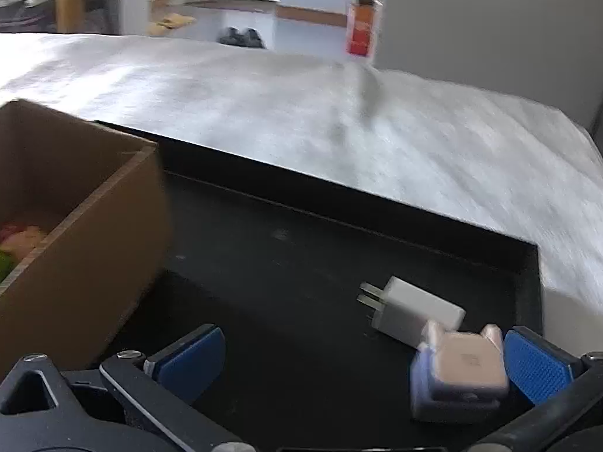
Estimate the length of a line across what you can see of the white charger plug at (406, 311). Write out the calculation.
Real size ≈ 3.5 cm
Edge pixels: (395, 338), (418, 287)
Size in pixels = √((418 - 395)² + (338 - 287)²) = 56 px
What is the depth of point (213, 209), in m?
0.336
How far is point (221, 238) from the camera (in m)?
0.314
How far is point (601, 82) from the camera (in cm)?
149.0
